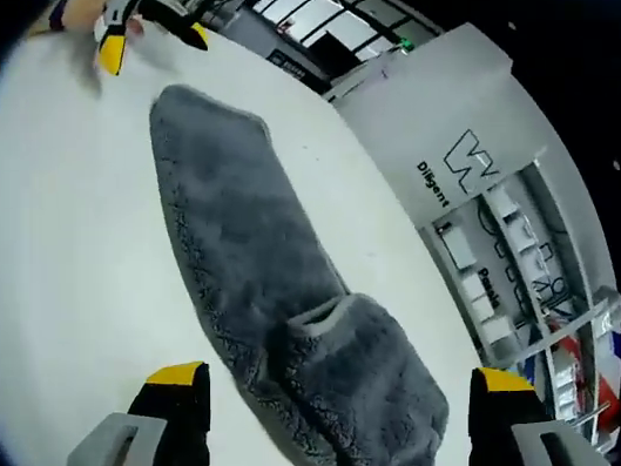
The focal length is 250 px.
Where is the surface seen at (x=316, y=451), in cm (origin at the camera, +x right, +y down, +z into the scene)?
(0.0, 13.6, 11.1)

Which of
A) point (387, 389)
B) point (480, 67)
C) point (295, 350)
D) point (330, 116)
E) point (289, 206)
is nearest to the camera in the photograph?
point (295, 350)

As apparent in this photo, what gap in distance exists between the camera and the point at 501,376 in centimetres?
6.9

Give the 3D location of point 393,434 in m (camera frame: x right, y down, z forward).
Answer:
(0.063, 0.161, 0.142)

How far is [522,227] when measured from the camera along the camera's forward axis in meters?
1.49

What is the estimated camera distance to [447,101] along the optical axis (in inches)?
78.91

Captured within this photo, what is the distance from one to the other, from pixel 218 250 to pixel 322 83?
104.79 inches

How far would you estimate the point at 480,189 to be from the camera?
157.5 cm

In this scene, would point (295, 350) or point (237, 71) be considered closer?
point (295, 350)

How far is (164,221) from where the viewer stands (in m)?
0.16

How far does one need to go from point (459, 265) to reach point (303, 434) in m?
2.30

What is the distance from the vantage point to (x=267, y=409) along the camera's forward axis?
124 mm

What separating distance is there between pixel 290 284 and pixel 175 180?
0.421 ft

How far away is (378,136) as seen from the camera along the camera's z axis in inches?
95.69

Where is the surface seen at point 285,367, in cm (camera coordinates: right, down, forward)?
(-1.7, 8.4, 13.8)

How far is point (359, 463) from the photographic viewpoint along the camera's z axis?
0.11 meters

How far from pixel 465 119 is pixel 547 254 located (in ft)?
5.45

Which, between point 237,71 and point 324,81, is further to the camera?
point 324,81

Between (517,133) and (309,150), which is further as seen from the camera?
(517,133)

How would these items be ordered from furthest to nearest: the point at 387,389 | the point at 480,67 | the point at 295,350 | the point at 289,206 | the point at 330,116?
the point at 480,67 > the point at 330,116 > the point at 289,206 > the point at 387,389 > the point at 295,350

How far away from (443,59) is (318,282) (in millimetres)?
2871

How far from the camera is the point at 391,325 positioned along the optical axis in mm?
235

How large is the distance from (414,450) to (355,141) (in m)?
0.96
